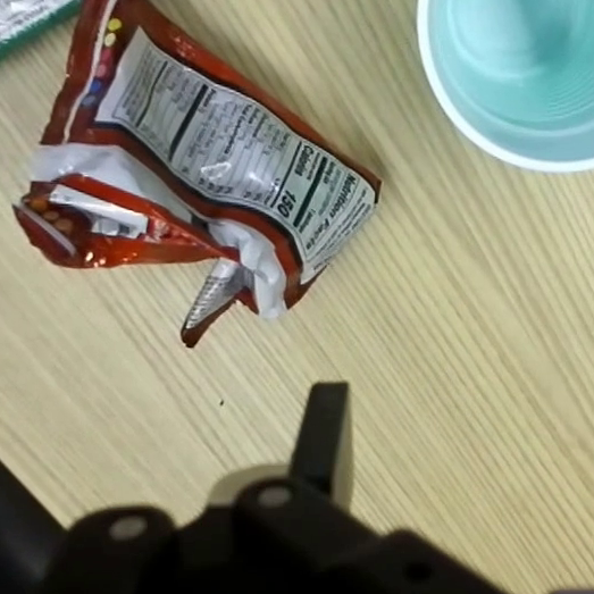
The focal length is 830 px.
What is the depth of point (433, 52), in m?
0.257
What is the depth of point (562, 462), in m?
0.446
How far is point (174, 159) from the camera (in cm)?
31.4
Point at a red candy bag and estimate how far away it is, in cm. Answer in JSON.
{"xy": [186, 175], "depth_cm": 31.5}
